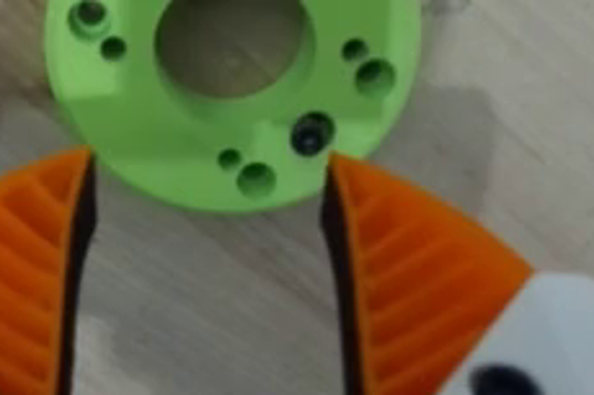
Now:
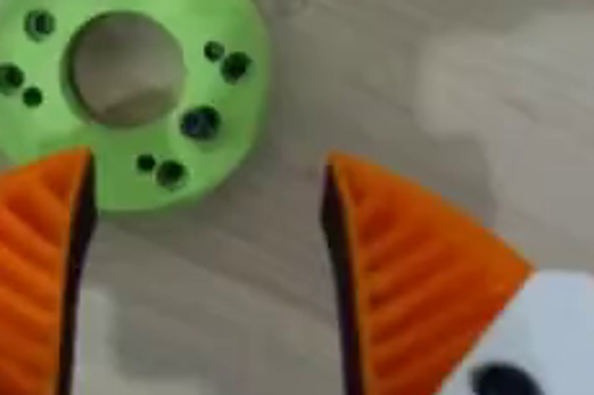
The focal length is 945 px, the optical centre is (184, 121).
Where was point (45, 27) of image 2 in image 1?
out of view
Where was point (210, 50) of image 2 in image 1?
[350, 47]
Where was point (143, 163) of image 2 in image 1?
[226, 159]
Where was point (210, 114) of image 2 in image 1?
[326, 124]
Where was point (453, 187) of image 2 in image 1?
[546, 244]
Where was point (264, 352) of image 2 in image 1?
[282, 362]
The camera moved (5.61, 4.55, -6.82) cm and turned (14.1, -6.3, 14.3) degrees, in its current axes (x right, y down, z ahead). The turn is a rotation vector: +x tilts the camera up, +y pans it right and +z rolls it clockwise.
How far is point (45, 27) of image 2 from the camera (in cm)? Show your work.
In image 1: out of view, so can't triangulate
Estimated depth ~ 29.1 cm
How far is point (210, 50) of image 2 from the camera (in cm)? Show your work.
In image 1: (350, 47)
Lens distortion: small
Corrected for the turn = (350, 47) rotated by (-14.1, 6.3, -14.3) degrees = (465, 226)
Disparity in x = 465 - 210 = 255 px
Pixels from centre = 465 - 184 = 281 px
Depth = (focal length * move right - pixels from centre * move ahead) / disparity = (945 * 5.61 - 281 * (-6.82)) / 255 = (5301.45 - (-1916.42)) / 255 = 7217.87 / 255 = 28.3 cm
